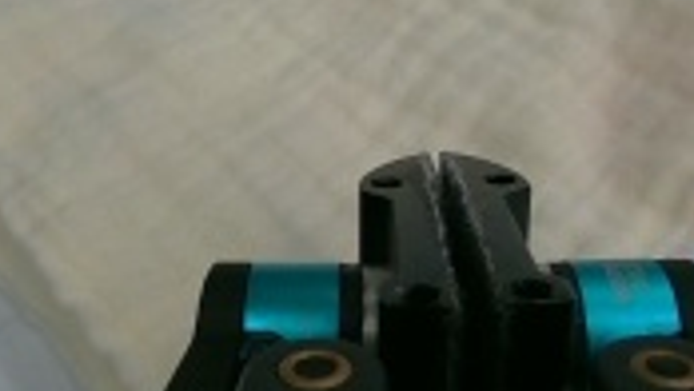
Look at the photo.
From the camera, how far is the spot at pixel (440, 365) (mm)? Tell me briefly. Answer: The spot at pixel (440, 365) lies at roughly 77 millimetres from the camera.
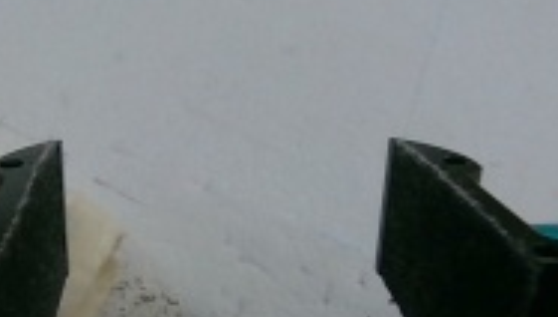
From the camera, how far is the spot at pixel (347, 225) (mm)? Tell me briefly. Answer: The spot at pixel (347, 225) lies at roughly 164 millimetres from the camera.
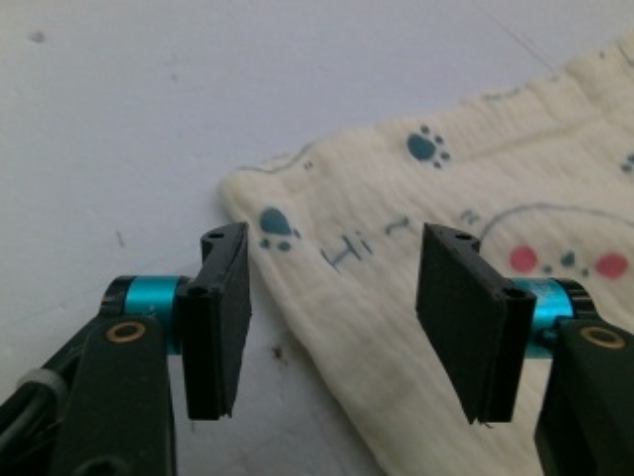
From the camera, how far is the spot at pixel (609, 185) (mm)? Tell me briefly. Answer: The spot at pixel (609, 185) lies at roughly 161 millimetres from the camera.
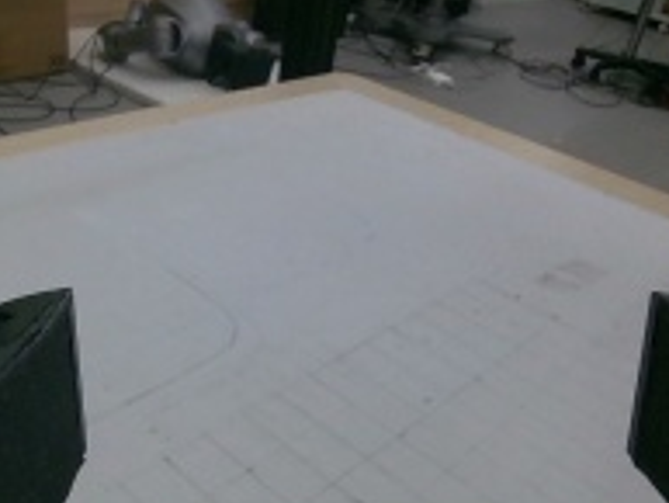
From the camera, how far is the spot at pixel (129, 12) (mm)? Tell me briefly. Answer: The spot at pixel (129, 12) lies at roughly 2681 millimetres from the camera.
